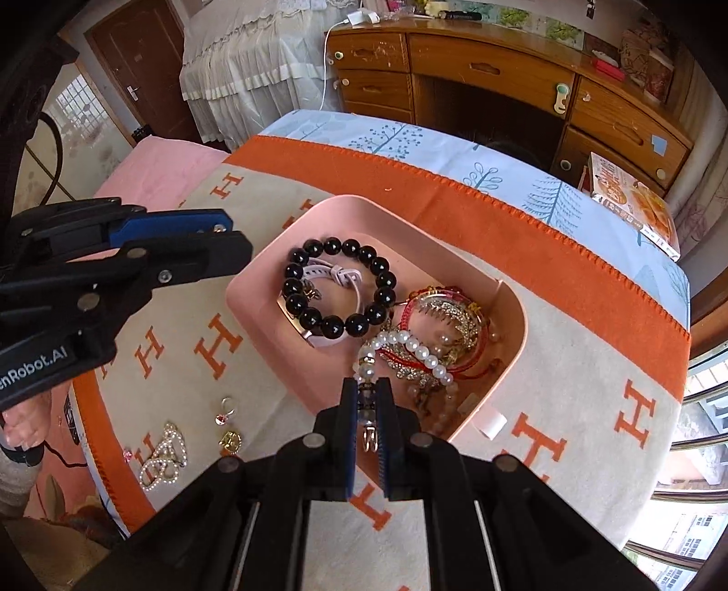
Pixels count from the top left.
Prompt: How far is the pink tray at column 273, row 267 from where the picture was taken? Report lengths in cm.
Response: The distance from the camera to the pink tray at column 273, row 267 is 20.9 cm.

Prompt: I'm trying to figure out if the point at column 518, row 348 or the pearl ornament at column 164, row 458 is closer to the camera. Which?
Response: For the point at column 518, row 348 versus the pearl ornament at column 164, row 458, closer to the camera is the point at column 518, row 348.

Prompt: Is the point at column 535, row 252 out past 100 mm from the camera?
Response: Yes.

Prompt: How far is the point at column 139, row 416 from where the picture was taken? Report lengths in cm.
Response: From the viewpoint of this photo, the point at column 139, row 416 is 20.8 cm away.

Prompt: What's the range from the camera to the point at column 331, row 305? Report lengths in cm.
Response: In this image, the depth of the point at column 331, row 305 is roughly 21.3 cm.

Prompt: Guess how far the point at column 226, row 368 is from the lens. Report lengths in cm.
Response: The point at column 226, row 368 lies at roughly 21.2 cm from the camera.

